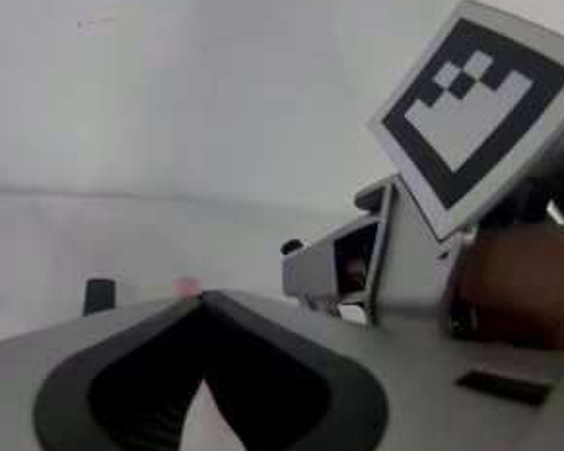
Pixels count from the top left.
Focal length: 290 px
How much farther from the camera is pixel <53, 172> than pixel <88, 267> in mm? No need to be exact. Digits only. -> 47
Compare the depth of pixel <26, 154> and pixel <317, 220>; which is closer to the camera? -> pixel <26, 154>
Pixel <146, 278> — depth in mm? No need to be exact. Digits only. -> 210
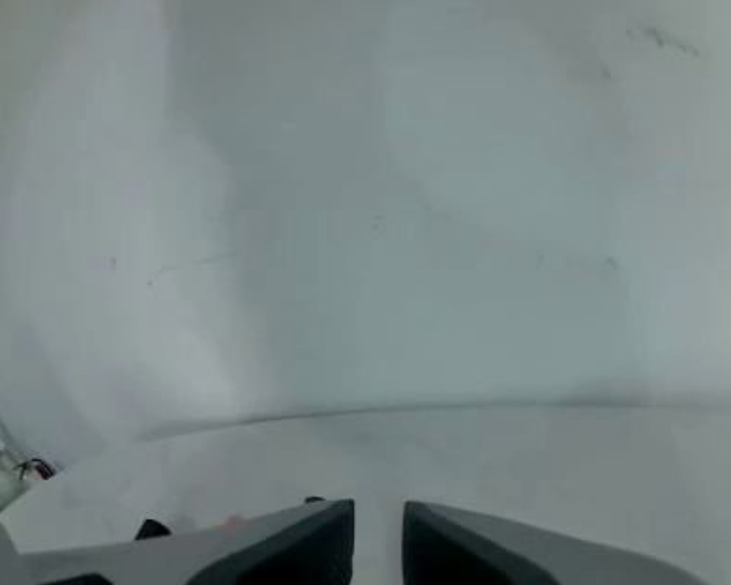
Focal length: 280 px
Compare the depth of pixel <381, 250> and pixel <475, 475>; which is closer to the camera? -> pixel <475, 475>
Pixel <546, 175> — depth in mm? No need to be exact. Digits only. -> 182
